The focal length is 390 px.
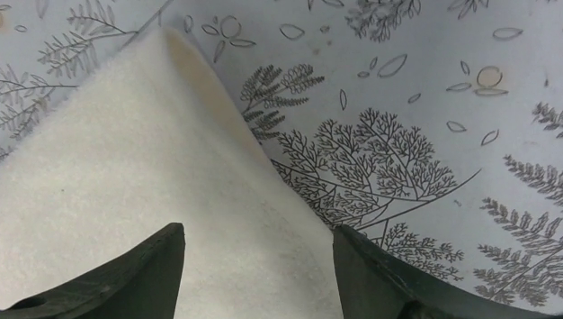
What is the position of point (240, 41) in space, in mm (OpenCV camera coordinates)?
(-16, -46, 155)

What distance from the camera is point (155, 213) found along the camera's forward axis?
0.619 feet

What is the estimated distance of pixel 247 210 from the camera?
0.176 meters

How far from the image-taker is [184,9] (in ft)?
0.510

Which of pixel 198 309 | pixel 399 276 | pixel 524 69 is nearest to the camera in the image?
pixel 399 276

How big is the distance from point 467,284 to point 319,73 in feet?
0.358

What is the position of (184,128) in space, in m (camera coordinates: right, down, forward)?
(-0.042, -0.013, 0.168)

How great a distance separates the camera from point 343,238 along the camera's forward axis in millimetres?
128

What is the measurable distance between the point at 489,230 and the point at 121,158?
0.535 ft

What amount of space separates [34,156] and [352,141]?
6.31 inches

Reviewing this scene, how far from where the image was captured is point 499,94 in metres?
0.140

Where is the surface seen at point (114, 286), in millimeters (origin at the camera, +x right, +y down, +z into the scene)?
(-37, 28, 82)

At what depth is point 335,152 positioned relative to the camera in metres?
0.162

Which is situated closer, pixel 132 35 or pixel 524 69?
pixel 524 69

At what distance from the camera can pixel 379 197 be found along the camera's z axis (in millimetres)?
164

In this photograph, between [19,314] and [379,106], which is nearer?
[19,314]

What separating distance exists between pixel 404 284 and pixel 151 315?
0.212ft

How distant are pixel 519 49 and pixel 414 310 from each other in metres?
0.105

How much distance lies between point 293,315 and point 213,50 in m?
0.132

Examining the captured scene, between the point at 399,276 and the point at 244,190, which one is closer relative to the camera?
the point at 399,276

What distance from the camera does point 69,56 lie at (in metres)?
0.175

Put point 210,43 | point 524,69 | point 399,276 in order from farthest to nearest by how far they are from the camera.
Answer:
point 210,43, point 524,69, point 399,276

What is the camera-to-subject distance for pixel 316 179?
0.551 ft
